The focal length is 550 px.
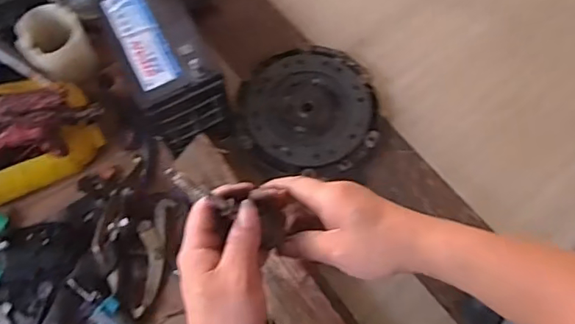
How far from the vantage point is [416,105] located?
104.1 centimetres

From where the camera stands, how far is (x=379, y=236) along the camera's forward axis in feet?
1.35

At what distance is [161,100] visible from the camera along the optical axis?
31.28 inches

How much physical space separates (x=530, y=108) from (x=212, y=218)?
2.557 feet

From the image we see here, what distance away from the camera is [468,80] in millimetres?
1019

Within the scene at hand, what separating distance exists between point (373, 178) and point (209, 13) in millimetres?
464

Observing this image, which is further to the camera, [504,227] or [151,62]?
[504,227]

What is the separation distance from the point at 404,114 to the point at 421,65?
0.10 metres

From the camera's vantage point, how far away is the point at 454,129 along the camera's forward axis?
101.8 cm

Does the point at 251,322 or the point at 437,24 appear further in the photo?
the point at 437,24

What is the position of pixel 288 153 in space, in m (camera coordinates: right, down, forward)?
(0.002, -0.014, 0.924)

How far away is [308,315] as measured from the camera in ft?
2.62

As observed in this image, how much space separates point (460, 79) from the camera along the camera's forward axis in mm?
1020

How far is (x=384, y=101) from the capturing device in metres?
0.97

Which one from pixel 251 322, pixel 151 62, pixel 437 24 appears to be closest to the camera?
pixel 251 322

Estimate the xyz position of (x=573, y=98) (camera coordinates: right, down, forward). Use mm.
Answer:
(512, -114, 988)

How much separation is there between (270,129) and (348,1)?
0.35m

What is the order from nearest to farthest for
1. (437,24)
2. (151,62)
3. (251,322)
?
(251,322) → (151,62) → (437,24)

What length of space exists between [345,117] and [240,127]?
181 mm

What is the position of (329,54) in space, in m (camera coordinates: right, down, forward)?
(0.074, -0.191, 0.986)

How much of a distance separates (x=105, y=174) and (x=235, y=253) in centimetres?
60.2

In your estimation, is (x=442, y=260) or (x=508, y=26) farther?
(x=508, y=26)

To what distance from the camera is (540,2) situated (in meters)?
1.01
